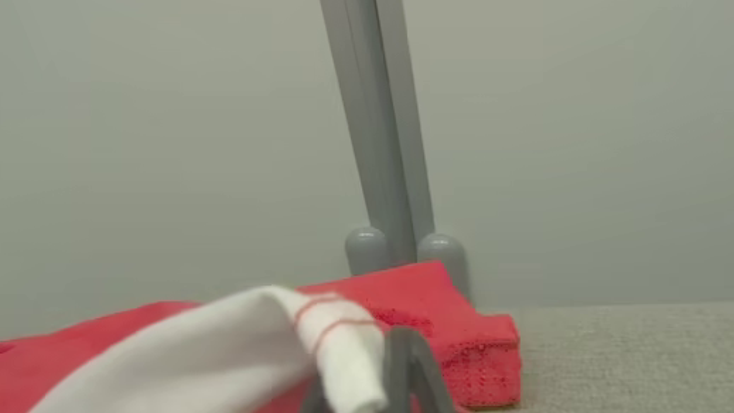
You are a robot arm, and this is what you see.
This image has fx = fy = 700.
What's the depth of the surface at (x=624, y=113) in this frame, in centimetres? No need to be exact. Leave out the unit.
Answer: 49
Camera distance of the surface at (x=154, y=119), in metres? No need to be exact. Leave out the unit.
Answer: 0.60
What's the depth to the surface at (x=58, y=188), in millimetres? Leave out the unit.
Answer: 660
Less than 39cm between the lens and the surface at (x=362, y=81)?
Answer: no
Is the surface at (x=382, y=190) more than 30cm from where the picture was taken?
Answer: yes
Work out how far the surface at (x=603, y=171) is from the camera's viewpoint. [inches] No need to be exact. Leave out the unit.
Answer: 20
